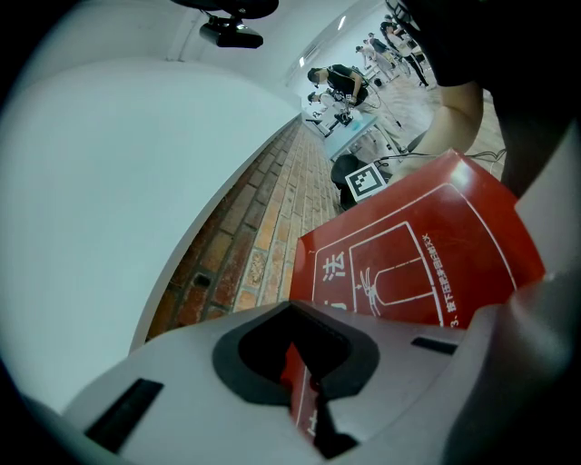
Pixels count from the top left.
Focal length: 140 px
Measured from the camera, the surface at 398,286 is 8 centimeters away.
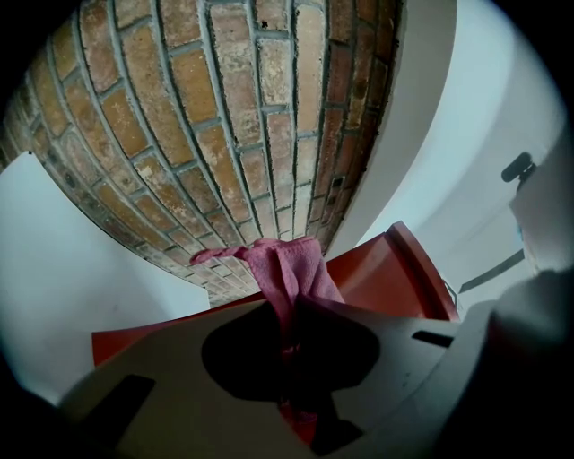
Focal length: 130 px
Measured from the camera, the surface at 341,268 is 13 centimeters away.
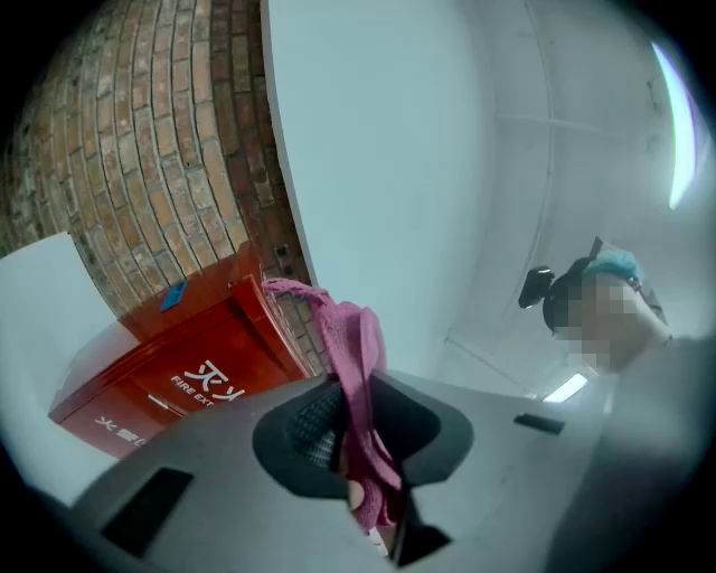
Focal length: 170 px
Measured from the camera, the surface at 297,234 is 56 centimeters away.
